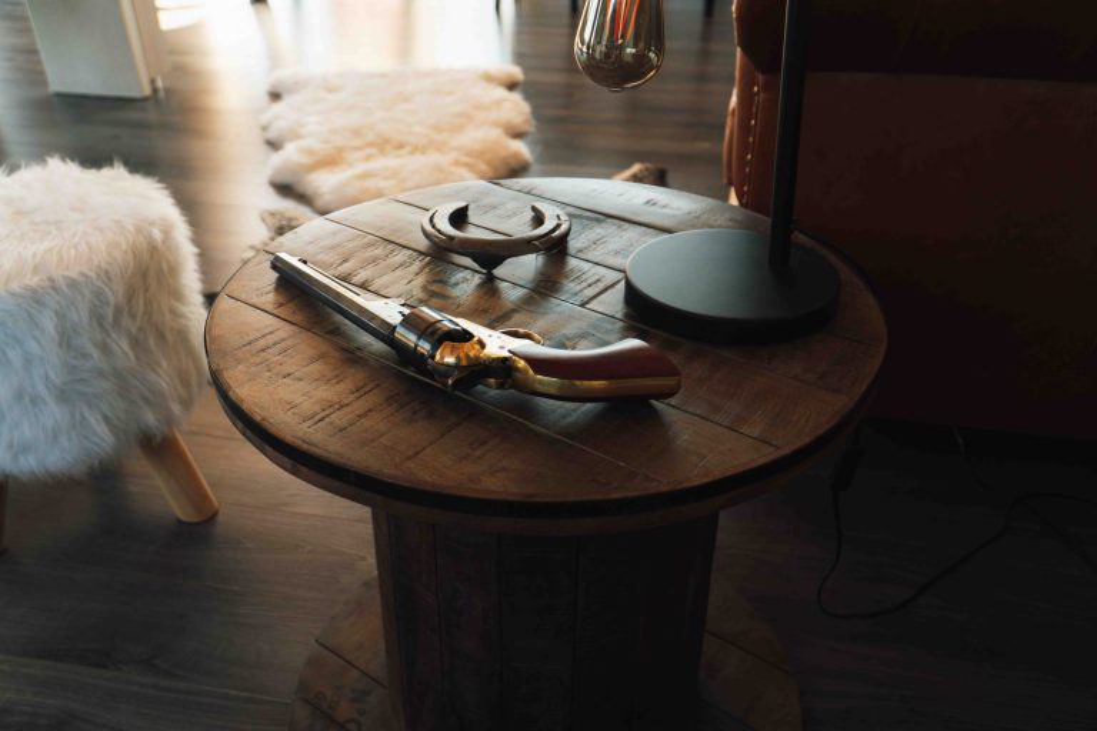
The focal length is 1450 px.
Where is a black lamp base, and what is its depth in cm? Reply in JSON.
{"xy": [730, 286], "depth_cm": 116.4}
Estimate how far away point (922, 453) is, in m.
1.81
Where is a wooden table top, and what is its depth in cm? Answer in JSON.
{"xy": [526, 436], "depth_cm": 101.9}
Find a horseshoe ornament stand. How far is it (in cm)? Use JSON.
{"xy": [494, 244], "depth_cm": 122.1}
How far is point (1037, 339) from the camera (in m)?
1.65
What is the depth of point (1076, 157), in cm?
152.4
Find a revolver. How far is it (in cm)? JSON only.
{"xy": [490, 347], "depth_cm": 106.3}
